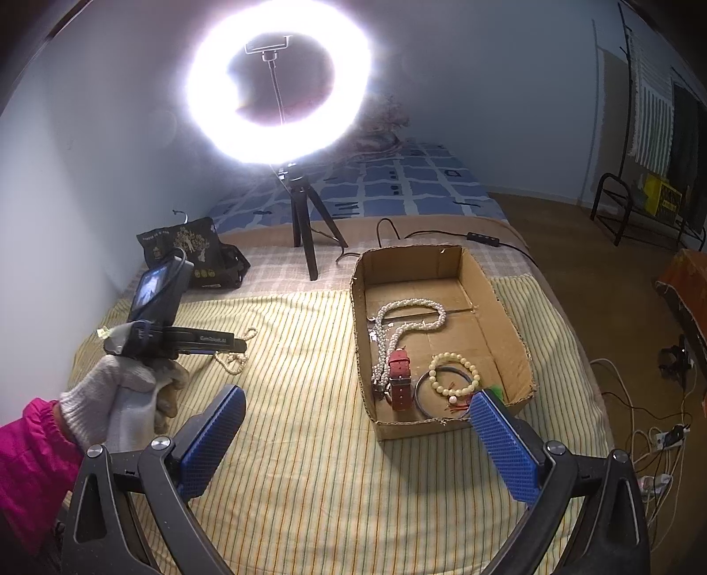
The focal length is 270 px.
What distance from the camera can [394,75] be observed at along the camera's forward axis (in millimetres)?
1105

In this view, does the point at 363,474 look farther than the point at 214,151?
No

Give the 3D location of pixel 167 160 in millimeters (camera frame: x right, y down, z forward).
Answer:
(-621, -483, 638)

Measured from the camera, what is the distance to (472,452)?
236mm

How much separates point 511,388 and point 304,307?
311mm

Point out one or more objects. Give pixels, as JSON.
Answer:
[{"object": "bag", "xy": [186, 246]}, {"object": "necklace", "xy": [232, 365]}, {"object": "ring light", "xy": [208, 71]}]

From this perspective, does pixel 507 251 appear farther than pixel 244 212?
No

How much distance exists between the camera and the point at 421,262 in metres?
0.412

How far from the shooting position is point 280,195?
84.3 cm

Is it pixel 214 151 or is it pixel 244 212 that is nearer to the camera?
pixel 244 212

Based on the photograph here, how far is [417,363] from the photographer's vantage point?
1.059 ft

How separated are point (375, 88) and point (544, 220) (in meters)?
1.241

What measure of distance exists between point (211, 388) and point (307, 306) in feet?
0.624

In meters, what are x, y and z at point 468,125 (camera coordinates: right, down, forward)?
(0.682, -1.100, 1.275)

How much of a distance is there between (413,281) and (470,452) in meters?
0.271

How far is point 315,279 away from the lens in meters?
0.474

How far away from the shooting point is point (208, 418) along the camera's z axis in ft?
0.270

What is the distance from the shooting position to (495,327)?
1.013ft
